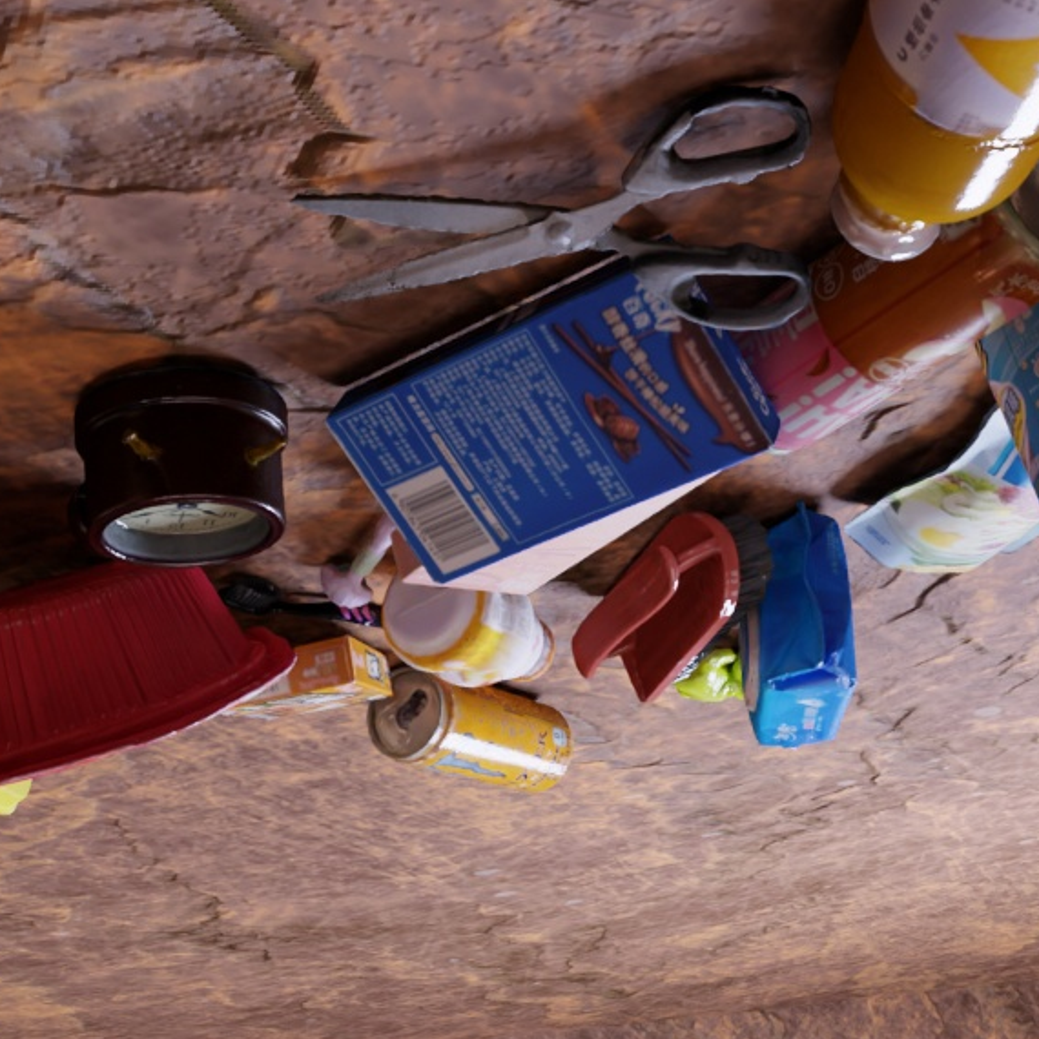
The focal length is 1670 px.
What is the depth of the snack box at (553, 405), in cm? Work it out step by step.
Edge pixels: (398, 533), (730, 333)
Physical span ≈ 14.8 cm
Span in the image = sqrt((730 - 398)^2 + (533 - 333)^2) = 388 px
Distance from the camera = focal length * physical span / span in the image = 1670 * 14.8 / 388 = 63.7 cm
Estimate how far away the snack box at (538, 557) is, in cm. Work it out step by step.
Edge pixels: (397, 551), (707, 480)
Physical span ≈ 13.9 cm
Span in the image = sqrt((707 - 397)^2 + (551 - 480)^2) = 318 px
Distance from the camera = focal length * physical span / span in the image = 1670 * 13.9 / 318 = 73.0 cm
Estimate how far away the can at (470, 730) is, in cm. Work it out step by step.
Edge pixels: (368, 704), (570, 755)
Physical span ≈ 12.8 cm
Span in the image = sqrt((570 - 368)^2 + (755 - 704)^2) = 208 px
Distance from the camera = focal length * physical span / span in the image = 1670 * 12.8 / 208 = 102.8 cm
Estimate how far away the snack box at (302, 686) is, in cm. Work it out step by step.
Edge pixels: (222, 711), (391, 680)
Physical span ≈ 9.1 cm
Span in the image = sqrt((391 - 222)^2 + (711 - 680)^2) = 172 px
Distance from the camera = focal length * physical span / span in the image = 1670 * 9.1 / 172 = 88.4 cm
